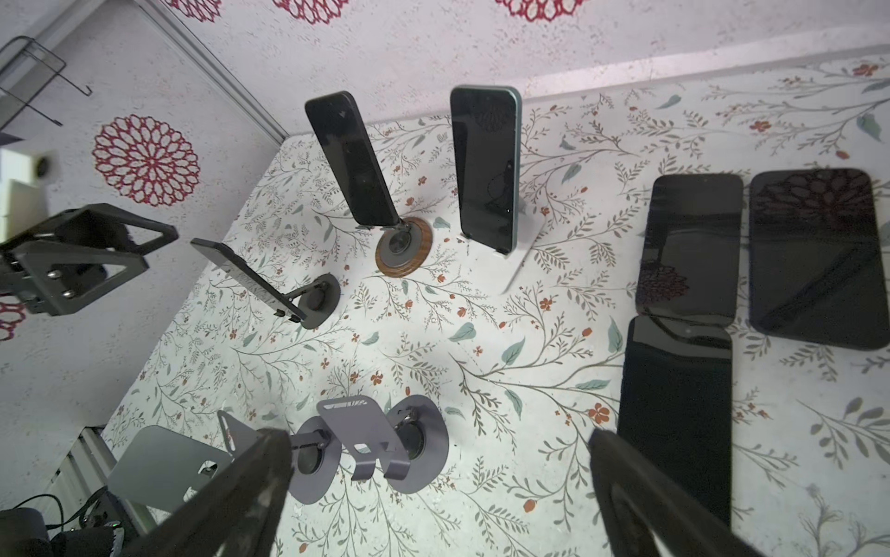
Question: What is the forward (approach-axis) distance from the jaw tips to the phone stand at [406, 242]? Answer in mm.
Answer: Approx. 351 mm.

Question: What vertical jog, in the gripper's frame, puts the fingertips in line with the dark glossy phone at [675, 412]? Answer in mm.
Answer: 115 mm down.

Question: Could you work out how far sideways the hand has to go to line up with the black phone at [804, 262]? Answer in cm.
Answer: 29.4 cm right.

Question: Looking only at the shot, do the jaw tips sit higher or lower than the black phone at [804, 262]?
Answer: Lower.

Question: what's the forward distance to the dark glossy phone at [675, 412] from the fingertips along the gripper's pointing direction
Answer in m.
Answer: Approx. 0.106 m.

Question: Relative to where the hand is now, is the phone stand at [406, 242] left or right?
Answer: Left.

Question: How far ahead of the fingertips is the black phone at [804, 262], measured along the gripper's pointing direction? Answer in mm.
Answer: Approx. 160 mm.

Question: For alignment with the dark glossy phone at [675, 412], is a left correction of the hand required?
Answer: No.

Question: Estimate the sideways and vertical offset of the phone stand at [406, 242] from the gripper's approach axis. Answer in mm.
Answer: 47 mm left, 79 mm down.

